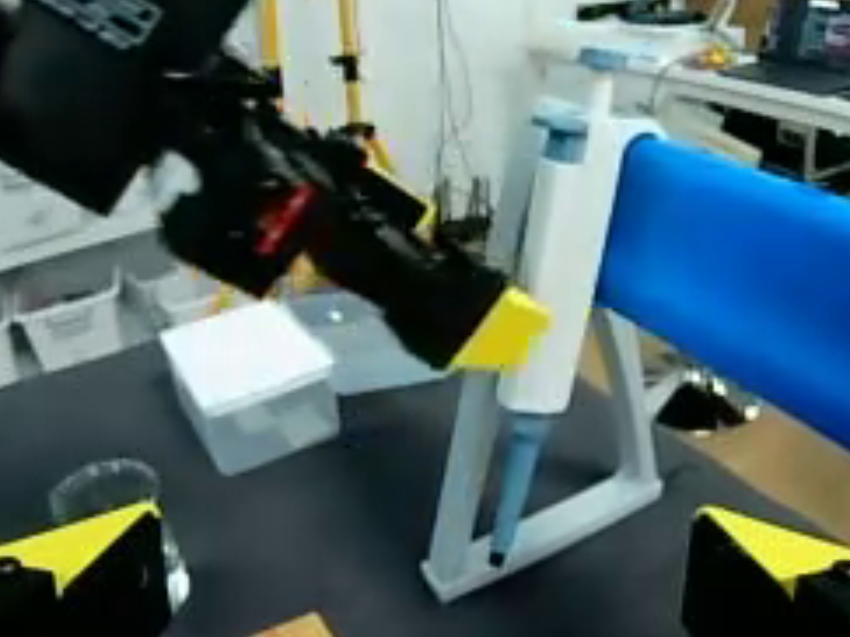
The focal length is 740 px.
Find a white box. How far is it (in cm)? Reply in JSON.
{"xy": [250, 369], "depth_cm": 52.6}
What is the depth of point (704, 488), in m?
0.458
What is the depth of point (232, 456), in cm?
50.8
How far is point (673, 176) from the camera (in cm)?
25.8
